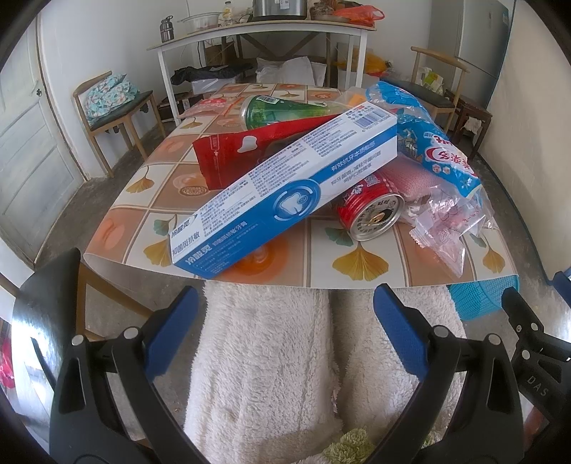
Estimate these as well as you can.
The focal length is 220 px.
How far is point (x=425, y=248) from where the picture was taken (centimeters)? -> 20.3
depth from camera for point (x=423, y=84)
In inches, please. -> 56.4
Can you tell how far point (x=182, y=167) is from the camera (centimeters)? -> 30.2
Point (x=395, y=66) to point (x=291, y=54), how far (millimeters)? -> 1123
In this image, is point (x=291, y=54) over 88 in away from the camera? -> no
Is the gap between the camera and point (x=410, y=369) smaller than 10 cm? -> yes
